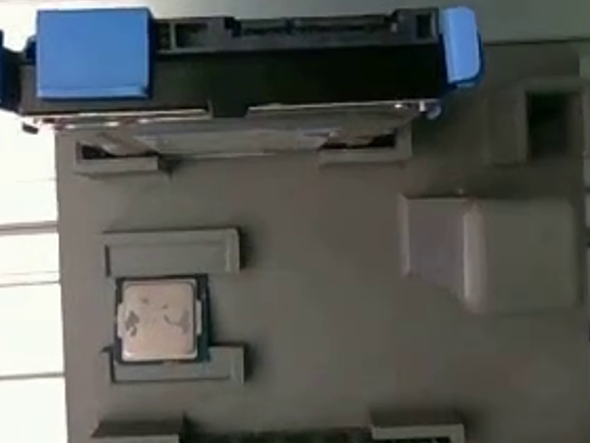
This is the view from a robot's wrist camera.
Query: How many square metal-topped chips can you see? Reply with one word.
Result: One
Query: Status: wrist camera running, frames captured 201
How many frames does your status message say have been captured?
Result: The status message says 201 frames have been captured.
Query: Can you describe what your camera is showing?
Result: A grey moulded fixture with raised holders is seen from above, with a square metal-topped computer chip at the lower left and a black part with blue ends across the top.
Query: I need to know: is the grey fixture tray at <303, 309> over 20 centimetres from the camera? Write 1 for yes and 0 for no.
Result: 1
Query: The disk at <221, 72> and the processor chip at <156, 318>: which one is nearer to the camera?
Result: the disk
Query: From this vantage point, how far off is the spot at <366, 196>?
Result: around 34.2 centimetres
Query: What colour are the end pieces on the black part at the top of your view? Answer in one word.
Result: Blue
